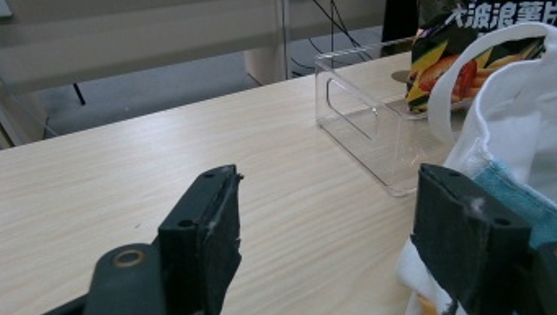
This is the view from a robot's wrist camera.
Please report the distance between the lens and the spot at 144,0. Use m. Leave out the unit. 1.350
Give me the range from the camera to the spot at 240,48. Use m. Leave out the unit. 1.599
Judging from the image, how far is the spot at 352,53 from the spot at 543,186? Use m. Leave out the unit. 0.219
